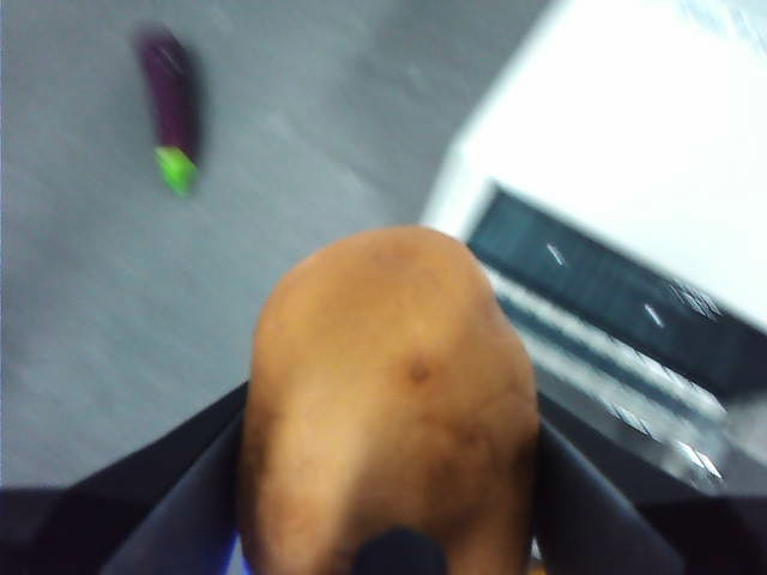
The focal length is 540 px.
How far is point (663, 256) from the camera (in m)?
0.288
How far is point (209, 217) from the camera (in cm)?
48.6
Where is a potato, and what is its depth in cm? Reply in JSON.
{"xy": [390, 401], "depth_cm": 8.1}
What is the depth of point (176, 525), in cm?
8.5
